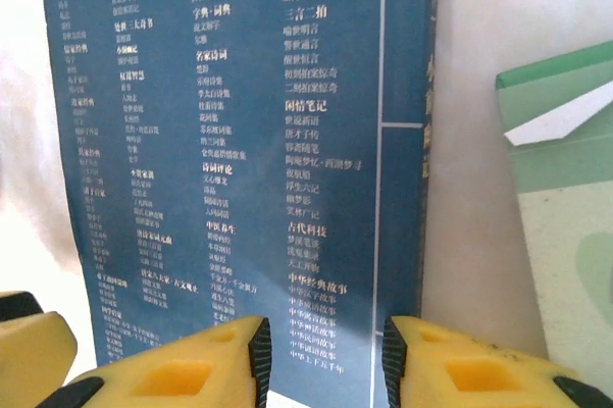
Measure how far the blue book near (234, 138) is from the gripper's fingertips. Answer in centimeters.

5.6 centimeters.

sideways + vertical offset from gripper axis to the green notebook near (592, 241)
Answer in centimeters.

4.8 centimeters right / 3.1 centimeters up.

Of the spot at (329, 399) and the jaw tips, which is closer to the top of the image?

The jaw tips.

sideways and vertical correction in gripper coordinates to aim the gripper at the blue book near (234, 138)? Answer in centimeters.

2.5 centimeters left / 3.7 centimeters up.

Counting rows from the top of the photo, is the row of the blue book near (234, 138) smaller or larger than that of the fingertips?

Smaller.

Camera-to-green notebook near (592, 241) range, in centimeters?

7.3 centimeters.

